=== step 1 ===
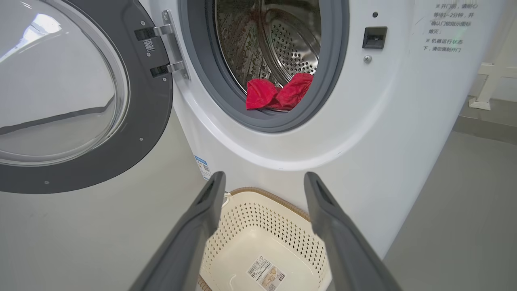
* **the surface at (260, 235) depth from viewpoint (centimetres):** 55.8
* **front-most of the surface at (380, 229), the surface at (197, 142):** surface at (380, 229)
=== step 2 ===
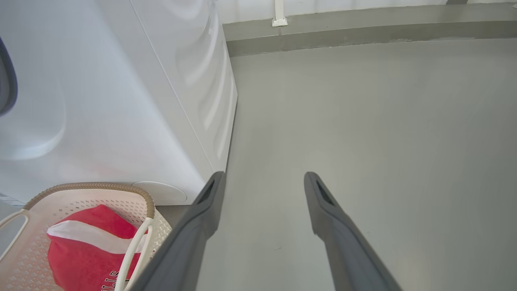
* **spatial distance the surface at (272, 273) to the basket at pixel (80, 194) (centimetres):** 41.7
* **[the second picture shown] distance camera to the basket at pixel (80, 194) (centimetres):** 39.5
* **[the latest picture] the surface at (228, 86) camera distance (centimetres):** 60.6
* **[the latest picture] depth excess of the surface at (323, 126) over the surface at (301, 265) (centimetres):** 22.1
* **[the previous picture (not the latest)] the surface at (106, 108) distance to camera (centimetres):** 41.5
